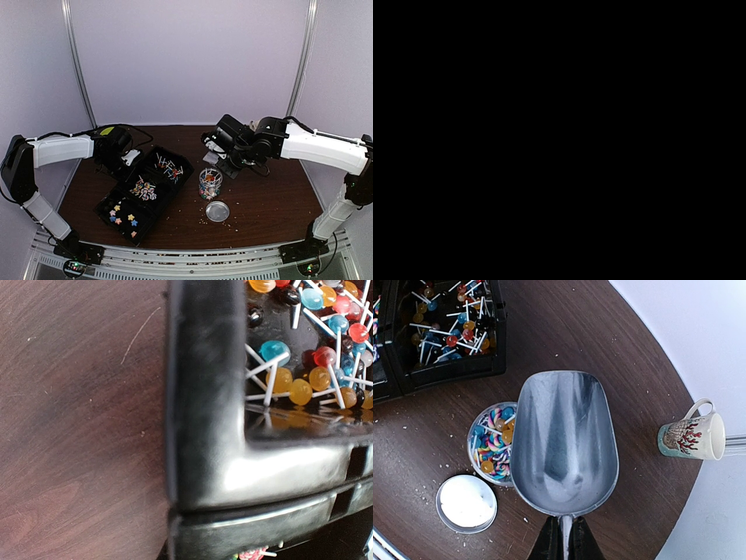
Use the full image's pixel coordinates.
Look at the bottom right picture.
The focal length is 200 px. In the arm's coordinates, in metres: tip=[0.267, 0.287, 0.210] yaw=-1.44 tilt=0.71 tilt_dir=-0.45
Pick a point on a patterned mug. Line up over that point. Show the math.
Patterned mug: at (692, 436)
Going straight down, the gripper lands at: (507, 478)
Offset right in the picture ≈ 0.319 m
Offset up in the picture ≈ 0.054 m
Picture right, in the arm's axes = (cos(yaw), sin(yaw)) = (cos(-1.44), sin(-1.44)) = (0.130, -0.991)
Picture up, in the arm's axes = (-sin(yaw), cos(yaw)) = (0.991, 0.130)
Move = offset right · picture right + offset up · picture up = 0.319 · (0.130, -0.991) + 0.054 · (0.991, 0.130) = (0.095, -0.309) m
Target = tip + move = (0.267, 0.287) + (0.095, -0.309) = (0.362, -0.022) m
Distance to move = √(0.095² + (-0.309)²) = 0.323 m
Lined up before moving (within 0.02 m)? 0.323 ≥ 0.02, so no
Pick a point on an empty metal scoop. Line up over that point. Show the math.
Empty metal scoop: at (562, 442)
Going straight down, the gripper lands at: (507, 478)
Offset right in the picture ≈ 0.010 m
Offset up in the picture ≈ 0.044 m
Picture right, in the arm's axes = (cos(yaw), sin(yaw)) = (cos(-1.44), sin(-1.44)) = (0.130, -0.991)
Picture up, in the arm's axes = (-sin(yaw), cos(yaw)) = (0.991, 0.130)
Move = offset right · picture right + offset up · picture up = 0.010 · (0.130, -0.991) + 0.044 · (0.991, 0.130) = (0.045, -0.004) m
Target = tip + move = (0.267, 0.287) + (0.045, -0.004) = (0.312, 0.283) m
Distance to move = √(0.045² + (-0.004)²) = 0.045 m
Lined up before moving (within 0.02 m)? 0.045 ≥ 0.02, so no
